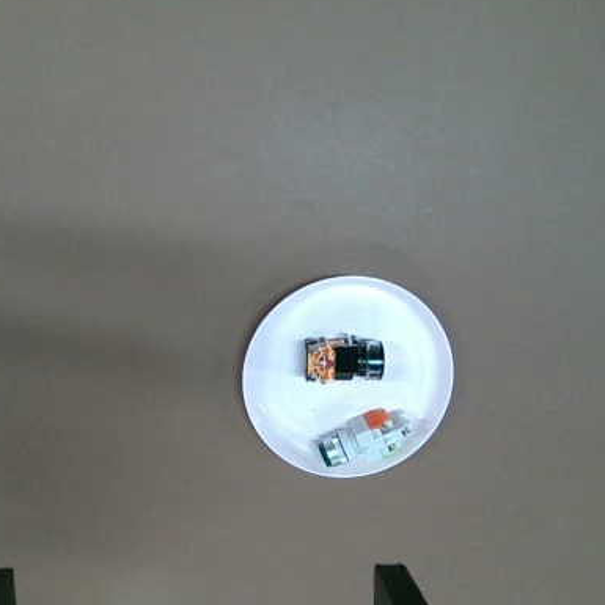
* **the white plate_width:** 18.6 cm
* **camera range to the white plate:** 55.4 cm
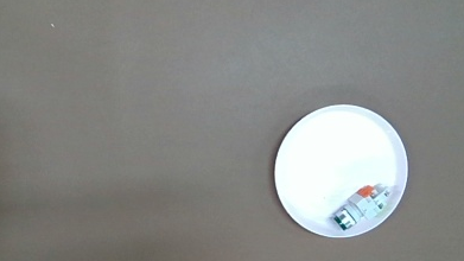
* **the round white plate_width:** 18.5 cm
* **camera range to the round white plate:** 64.1 cm
